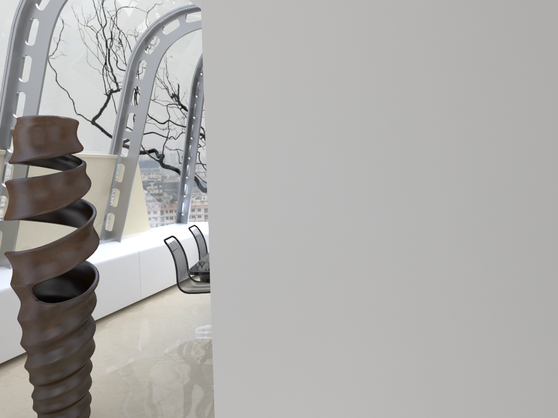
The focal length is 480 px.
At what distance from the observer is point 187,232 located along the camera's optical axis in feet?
22.6

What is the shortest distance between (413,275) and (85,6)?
483 centimetres

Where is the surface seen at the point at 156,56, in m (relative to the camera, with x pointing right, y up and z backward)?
(-1.34, 1.67, -5.29)

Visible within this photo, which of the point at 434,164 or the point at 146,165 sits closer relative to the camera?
the point at 434,164

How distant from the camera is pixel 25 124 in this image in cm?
258

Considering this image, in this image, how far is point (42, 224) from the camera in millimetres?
4681

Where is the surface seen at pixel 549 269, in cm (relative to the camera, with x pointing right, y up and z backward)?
(14, -3, -24)

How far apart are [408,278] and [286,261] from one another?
68 millimetres

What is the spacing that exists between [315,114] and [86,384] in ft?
9.89

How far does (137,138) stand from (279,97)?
17.9 ft

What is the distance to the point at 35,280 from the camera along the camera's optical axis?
2563mm

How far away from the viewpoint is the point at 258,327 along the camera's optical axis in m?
0.28

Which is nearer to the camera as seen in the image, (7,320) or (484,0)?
(484,0)

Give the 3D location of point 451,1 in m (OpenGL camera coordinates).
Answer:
(0.09, 0.10, -0.24)

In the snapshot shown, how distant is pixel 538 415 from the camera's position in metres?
0.25

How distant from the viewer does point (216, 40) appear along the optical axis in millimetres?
276

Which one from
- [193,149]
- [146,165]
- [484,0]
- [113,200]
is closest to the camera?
[484,0]

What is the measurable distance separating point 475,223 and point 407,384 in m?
0.09

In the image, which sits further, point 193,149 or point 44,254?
point 193,149

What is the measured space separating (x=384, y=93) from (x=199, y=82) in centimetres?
680

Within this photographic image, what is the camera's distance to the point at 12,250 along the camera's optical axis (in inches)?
162

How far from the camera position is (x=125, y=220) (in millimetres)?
6037

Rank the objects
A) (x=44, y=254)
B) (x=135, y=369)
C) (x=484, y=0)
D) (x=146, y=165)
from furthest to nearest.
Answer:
(x=146, y=165)
(x=135, y=369)
(x=44, y=254)
(x=484, y=0)
